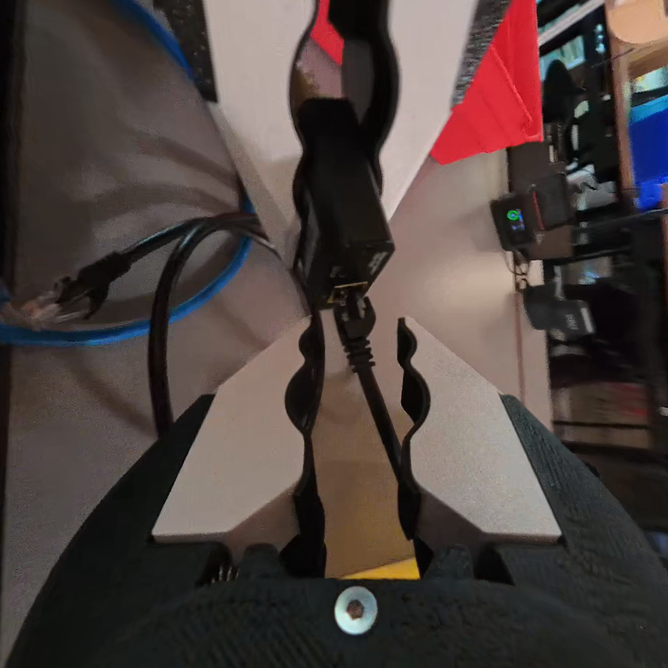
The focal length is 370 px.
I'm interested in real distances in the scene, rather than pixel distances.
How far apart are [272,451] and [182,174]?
0.172m

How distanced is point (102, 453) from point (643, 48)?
10.865 ft

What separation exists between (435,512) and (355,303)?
0.267 feet

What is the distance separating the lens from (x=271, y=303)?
22.9 cm

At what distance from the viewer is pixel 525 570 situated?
0.177 ft

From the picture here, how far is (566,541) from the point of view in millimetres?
57

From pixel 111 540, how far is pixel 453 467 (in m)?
0.063

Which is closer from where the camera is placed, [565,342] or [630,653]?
[630,653]

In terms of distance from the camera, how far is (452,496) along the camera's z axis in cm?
6.6

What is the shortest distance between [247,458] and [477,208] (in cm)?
49.8

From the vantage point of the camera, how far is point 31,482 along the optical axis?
142mm

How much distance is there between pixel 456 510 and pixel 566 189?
590mm

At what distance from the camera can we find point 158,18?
20.0 cm

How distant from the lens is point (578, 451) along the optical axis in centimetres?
179.4

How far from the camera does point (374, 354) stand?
0.297 meters

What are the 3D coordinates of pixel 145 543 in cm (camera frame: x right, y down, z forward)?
(-3.1, 3.5, 6.3)

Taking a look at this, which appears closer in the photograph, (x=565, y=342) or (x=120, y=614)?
(x=120, y=614)

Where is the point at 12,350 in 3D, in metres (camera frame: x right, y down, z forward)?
(-0.116, 0.007, 0.144)

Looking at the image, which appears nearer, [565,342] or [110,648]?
[110,648]

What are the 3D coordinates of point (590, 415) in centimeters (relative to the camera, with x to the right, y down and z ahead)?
(187.5, 60.0, 252.4)

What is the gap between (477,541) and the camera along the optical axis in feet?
0.196
